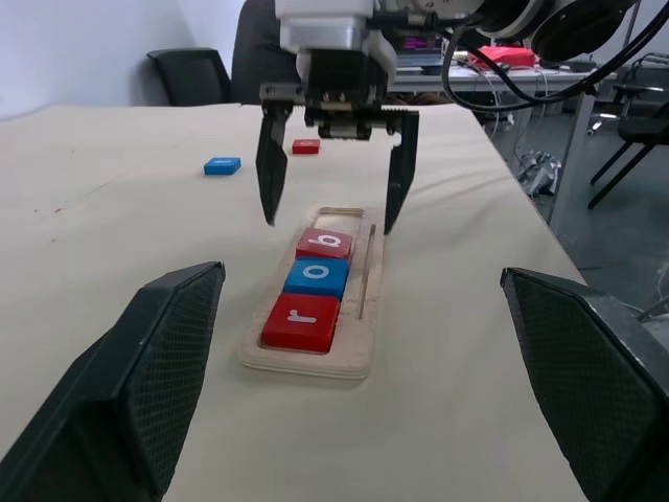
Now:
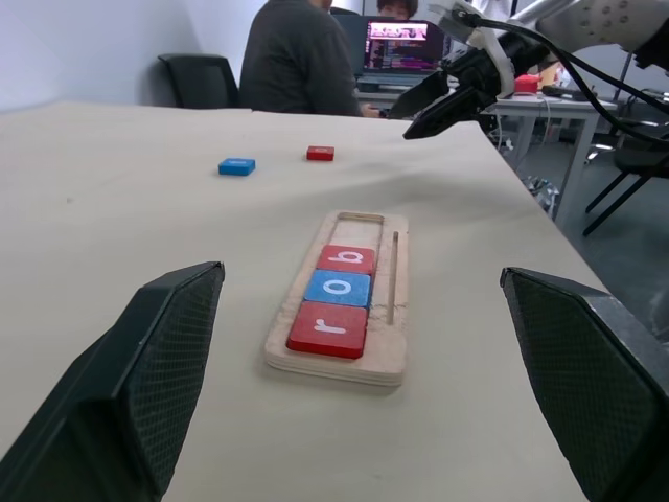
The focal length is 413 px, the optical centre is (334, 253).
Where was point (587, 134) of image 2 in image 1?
[588, 104]
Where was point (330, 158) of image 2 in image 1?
[315, 151]
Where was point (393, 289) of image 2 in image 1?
[365, 283]
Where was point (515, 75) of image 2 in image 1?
moved
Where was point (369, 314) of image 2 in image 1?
[340, 309]
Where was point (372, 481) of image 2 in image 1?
[330, 470]
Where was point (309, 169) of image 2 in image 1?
[294, 164]
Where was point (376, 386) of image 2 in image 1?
[343, 379]
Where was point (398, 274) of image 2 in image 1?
[371, 268]
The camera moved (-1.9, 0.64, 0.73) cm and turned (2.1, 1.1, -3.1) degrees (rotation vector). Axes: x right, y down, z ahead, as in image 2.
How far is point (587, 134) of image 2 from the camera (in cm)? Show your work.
Same point in image 1: (588, 104)
Lens distortion: small
Corrected for the turn = (588, 104) rotated by (-2.1, -1.1, 3.1) degrees = (581, 136)
Disparity in x = 581 - 587 = -6 px, too small to triangulate
Estimated depth: about 127.8 cm
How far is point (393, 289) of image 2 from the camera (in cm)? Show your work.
Same point in image 1: (365, 283)
Lens distortion: small
Corrected for the turn = (365, 283) rotated by (-2.1, -1.1, 3.1) degrees = (355, 300)
Disparity in x = 355 - 393 = -38 px
Pixels from centre = 355 - 334 = 21 px
Depth = (focal length * move right - pixels from centre * move ahead) / disparity = (413 * (-1.9) - 21 * 0.73) / (-38) = (-784.7 - 15.33) / (-38) = -800.03 / (-38) = 21.1 cm
